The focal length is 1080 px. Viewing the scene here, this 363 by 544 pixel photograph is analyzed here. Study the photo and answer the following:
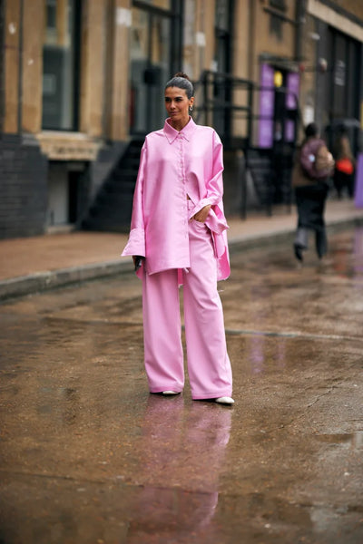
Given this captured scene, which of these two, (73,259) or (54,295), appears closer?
(54,295)

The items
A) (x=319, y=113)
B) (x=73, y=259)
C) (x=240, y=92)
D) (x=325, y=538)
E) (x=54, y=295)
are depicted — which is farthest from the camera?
(x=319, y=113)

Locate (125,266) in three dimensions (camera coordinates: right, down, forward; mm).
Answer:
(-669, -71, 12984)

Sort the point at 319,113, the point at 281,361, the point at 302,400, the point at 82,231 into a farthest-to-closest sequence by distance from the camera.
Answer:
the point at 319,113
the point at 82,231
the point at 281,361
the point at 302,400

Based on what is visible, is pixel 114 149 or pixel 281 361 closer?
pixel 281 361

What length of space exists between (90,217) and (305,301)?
8.09 meters

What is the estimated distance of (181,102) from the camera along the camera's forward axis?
239 inches

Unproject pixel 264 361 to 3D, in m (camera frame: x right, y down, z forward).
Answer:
(0.57, 0.62, 7.48)

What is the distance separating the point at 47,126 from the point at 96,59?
1.66m

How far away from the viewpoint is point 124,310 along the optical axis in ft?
32.6

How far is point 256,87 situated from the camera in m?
22.8

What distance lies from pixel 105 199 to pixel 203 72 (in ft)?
13.0

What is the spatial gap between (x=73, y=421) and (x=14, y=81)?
10.9m

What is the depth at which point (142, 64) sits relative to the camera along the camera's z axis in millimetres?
20547

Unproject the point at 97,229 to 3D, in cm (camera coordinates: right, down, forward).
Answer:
(-138, -69, 1781)

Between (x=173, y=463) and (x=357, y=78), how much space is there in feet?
110

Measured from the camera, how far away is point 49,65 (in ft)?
56.7

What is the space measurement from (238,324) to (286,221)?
12.0m

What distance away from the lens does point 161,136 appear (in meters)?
6.12

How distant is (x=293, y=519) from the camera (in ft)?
13.5

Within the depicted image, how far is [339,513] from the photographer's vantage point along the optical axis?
420 cm

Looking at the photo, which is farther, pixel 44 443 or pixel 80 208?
pixel 80 208

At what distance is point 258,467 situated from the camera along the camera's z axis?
15.9 feet
